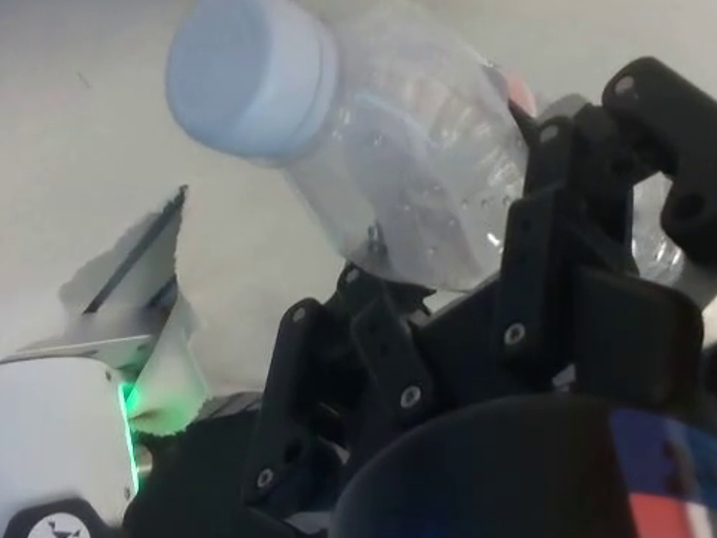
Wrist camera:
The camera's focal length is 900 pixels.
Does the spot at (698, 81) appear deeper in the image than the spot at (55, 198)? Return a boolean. true
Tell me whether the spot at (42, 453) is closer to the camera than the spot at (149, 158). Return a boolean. false
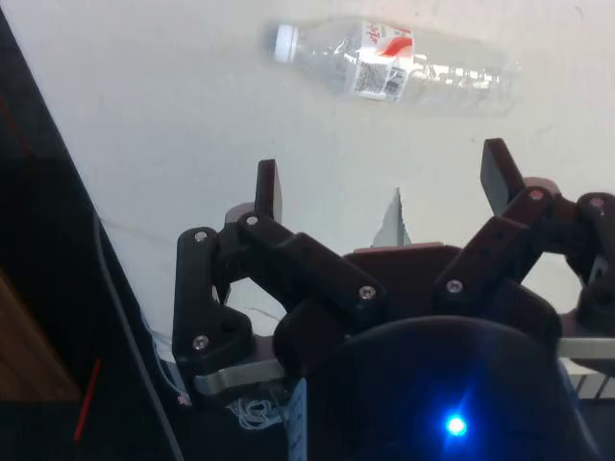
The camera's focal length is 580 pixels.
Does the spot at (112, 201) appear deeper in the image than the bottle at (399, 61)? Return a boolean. true
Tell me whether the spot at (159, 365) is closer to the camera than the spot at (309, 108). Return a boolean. false
